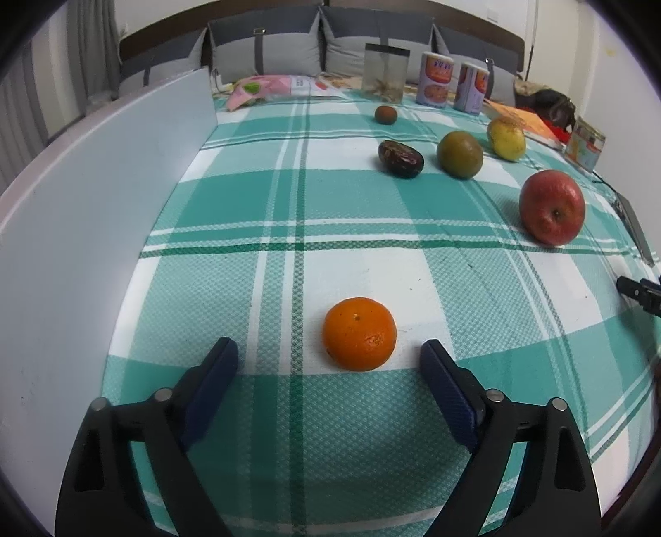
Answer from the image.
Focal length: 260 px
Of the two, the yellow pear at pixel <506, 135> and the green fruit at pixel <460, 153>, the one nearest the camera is the green fruit.
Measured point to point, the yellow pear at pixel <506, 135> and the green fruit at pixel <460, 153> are 14 cm apart.
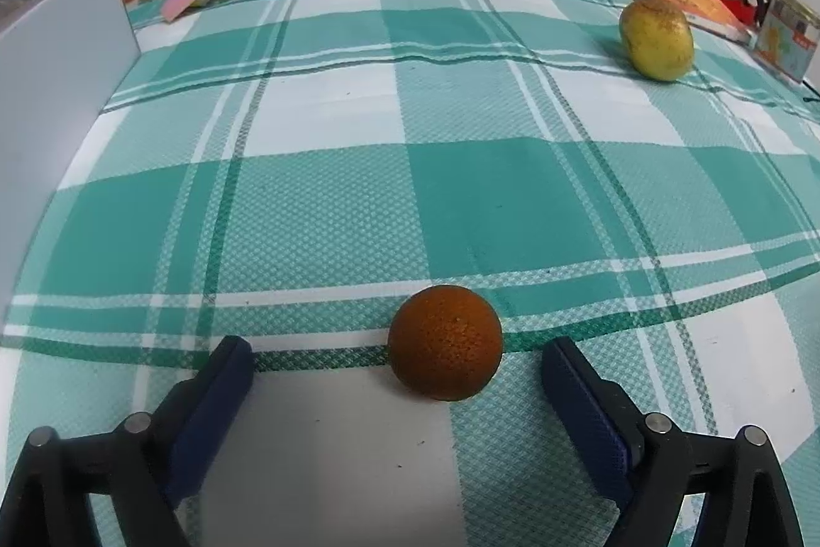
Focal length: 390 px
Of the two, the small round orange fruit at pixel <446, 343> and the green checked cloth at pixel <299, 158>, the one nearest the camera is the small round orange fruit.
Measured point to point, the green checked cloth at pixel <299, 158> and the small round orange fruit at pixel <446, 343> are 11 cm apart.
